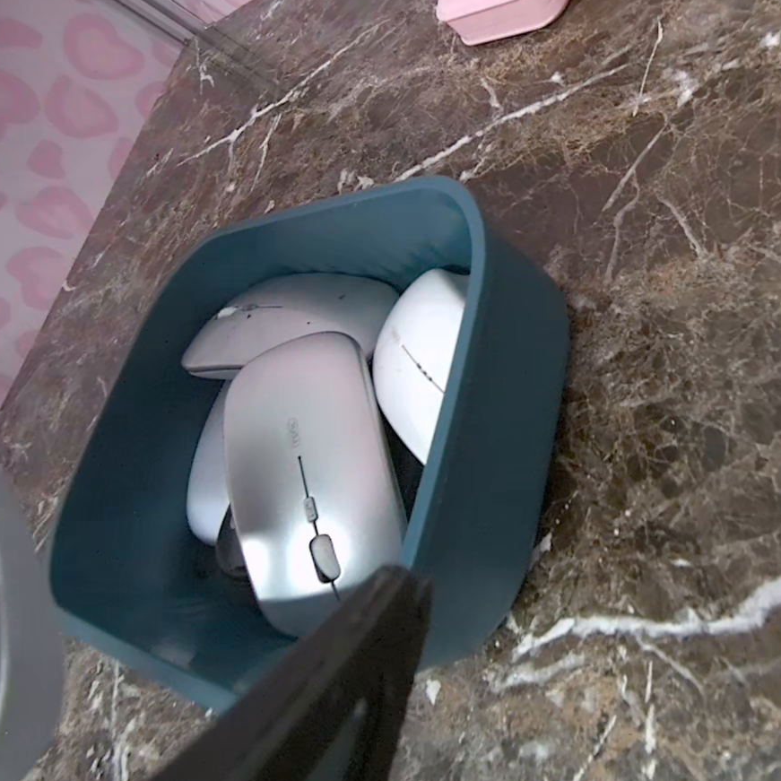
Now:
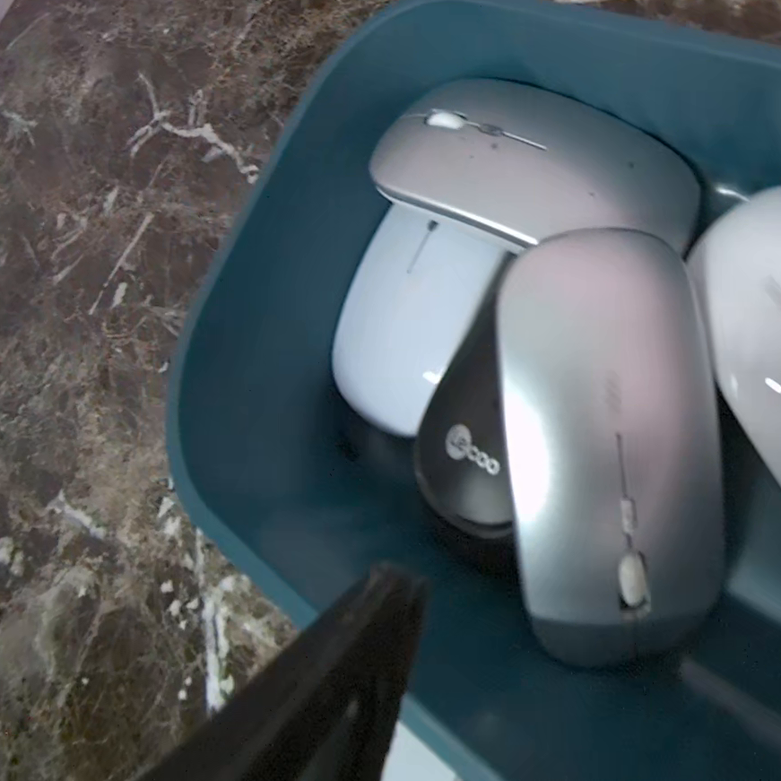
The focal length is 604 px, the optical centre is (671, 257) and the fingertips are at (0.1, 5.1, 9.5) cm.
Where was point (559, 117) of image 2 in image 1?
[300, 284]
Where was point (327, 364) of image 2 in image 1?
[184, 516]
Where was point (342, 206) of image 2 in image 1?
[184, 401]
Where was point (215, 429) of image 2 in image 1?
[85, 568]
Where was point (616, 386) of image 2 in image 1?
[295, 425]
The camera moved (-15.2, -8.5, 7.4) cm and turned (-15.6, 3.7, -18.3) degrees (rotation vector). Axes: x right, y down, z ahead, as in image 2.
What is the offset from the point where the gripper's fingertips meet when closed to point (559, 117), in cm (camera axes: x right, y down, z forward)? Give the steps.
Same point in image 1: (300, 284)
Lens distortion: small
Without the rotation = (300, 284) rotated by (15.6, -3.7, 18.3) degrees = (261, -21)
Shift in x = 261 - 559 = -298 px
Pixels from centre = 261 - 671 = -410 px
Depth = (focal length * move right - pixels from centre * move ahead) / shift = (604 * (-15.2) - (-410) * 7.4) / (-298) = (-9180.8 - (-3034)) / (-298) = -6146.8 / (-298) = 20.6 cm
Right of the camera: about -3.8 cm
Down from the camera: about -4.5 cm
From the fingertips = (right, down, depth) - fingertips = (-3.8, -4.5, 20.6) - (0.1, 5.1, 9.5) = (-3.9, -9.6, 11.1) cm
Between the fingers? no
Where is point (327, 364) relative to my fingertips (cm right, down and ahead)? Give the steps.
Same point in image 1: (184, 516)
Lens distortion: small
Without the rotation = (184, 516) rotated by (15.6, -3.7, 18.3) degrees = (107, 180)
Shift in x = 107 - 327 = -220 px
Pixels from centre = 107 - 671 = -564 px
Depth = (focal length * move right - pixels from centre * move ahead) / shift = (604 * (-15.2) - (-564) * 7.4) / (-220) = (-9180.8 - (-4173.6)) / (-220) = -5007.2 / (-220) = 22.8 cm
Right of the camera: about -13.0 cm
Down from the camera: about 3.8 cm
From the fingertips = (right, down, depth) - fingertips = (-13.0, 3.8, 22.8) - (0.1, 5.1, 9.5) = (-13.1, -1.3, 13.3) cm
Between the fingers? no
